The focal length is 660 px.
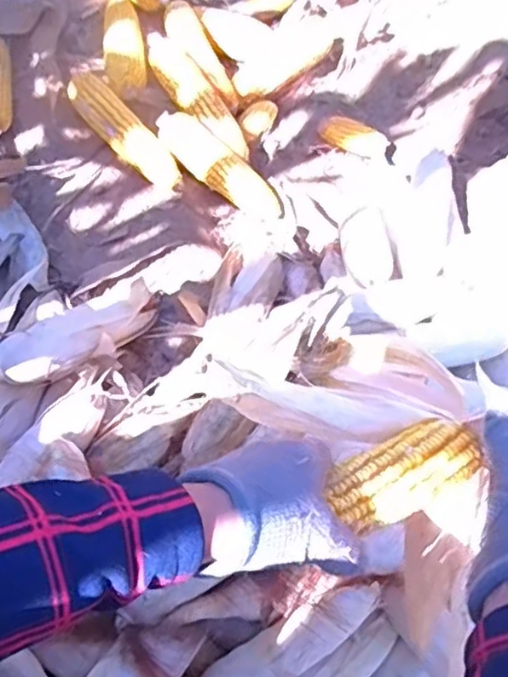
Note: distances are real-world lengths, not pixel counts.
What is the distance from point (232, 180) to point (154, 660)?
1.898 feet

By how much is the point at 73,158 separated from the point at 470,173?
545 mm

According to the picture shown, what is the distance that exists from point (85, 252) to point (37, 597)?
2.006ft

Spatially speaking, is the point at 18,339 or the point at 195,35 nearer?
the point at 18,339

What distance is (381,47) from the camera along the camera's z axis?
3.332 feet

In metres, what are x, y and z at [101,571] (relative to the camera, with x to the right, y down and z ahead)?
(-0.067, 0.102, 0.276)

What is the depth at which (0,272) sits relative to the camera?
787mm

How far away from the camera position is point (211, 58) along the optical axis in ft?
3.074

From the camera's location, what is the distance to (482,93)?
989 millimetres

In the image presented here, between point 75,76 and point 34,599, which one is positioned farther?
point 75,76

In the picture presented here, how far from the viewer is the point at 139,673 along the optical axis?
564 millimetres

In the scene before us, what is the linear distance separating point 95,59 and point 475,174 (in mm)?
545

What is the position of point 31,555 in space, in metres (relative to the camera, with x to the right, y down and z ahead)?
(-0.092, 0.090, 0.261)

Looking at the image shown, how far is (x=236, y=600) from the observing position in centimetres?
60.6

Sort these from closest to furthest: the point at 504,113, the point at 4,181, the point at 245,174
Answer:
the point at 4,181 → the point at 245,174 → the point at 504,113

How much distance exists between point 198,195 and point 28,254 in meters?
0.232

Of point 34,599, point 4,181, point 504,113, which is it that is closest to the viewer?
point 34,599

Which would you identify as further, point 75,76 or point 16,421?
point 75,76

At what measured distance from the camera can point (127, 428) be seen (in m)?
0.652

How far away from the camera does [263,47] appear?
989mm

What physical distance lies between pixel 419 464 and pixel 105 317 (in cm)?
42.0

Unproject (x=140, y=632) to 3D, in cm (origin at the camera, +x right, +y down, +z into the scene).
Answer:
(-10.8, 27.9, 60.0)

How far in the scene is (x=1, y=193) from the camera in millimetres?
817
